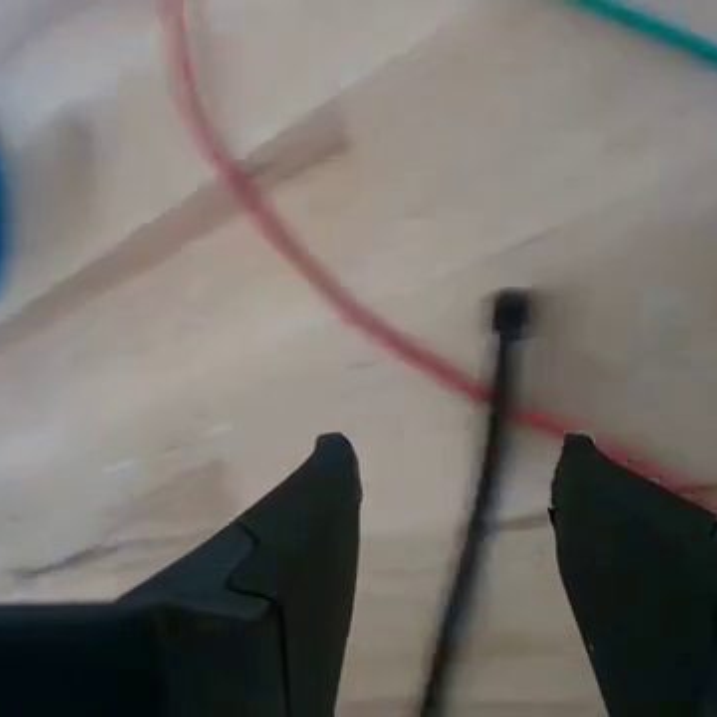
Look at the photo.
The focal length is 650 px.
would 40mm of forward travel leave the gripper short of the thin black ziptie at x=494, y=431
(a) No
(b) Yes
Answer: (a) No
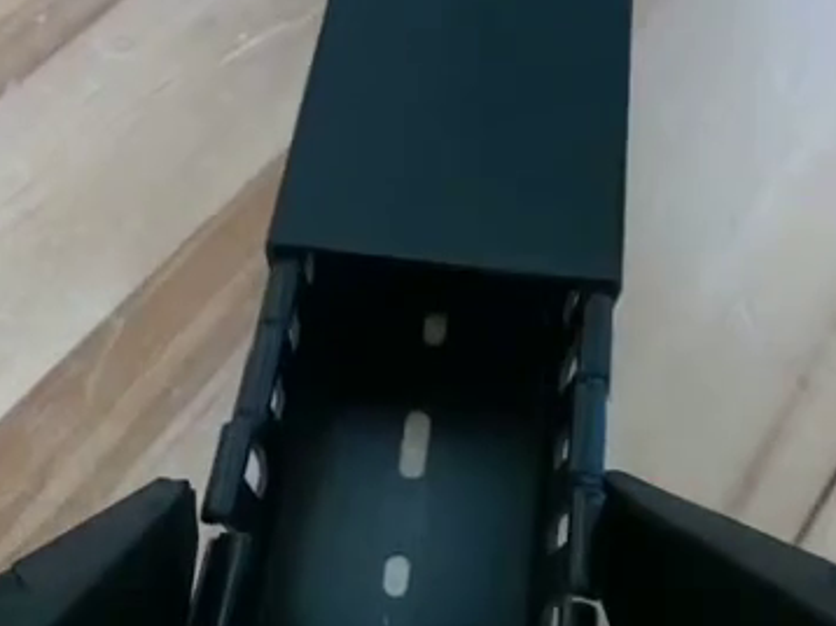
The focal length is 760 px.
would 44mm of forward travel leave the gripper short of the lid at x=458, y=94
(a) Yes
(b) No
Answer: (b) No
